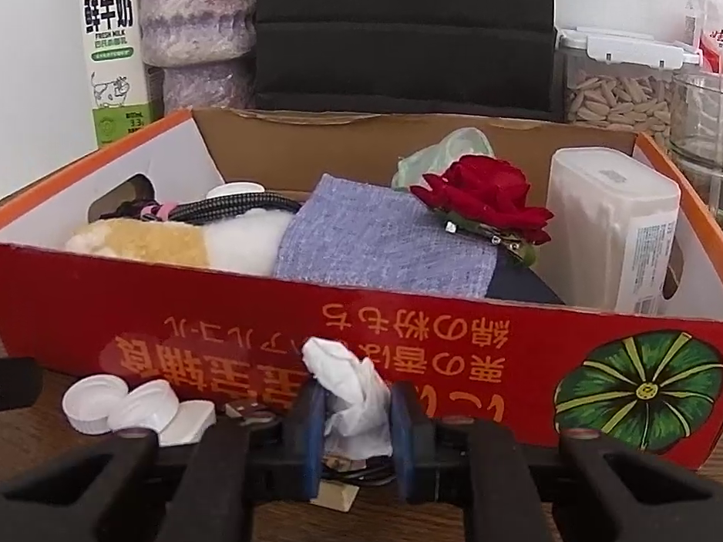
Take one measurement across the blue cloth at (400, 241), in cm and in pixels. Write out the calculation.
Real size ≈ 9.5 cm
Edge pixels: (289, 224), (496, 256)
Apparent size = √((496 - 289)² + (256 - 224)²) = 209 px
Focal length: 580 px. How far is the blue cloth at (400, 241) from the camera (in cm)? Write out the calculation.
Depth = focal length × real size / apparent size = 580 × 9.5 / 209 = 26.4 cm
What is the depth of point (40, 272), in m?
0.213
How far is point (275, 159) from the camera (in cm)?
41.6
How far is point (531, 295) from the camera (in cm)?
23.5
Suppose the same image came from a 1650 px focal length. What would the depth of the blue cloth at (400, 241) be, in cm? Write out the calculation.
Depth = focal length × real size / apparent size = 1650 × 9.5 / 209 = 75.0 cm
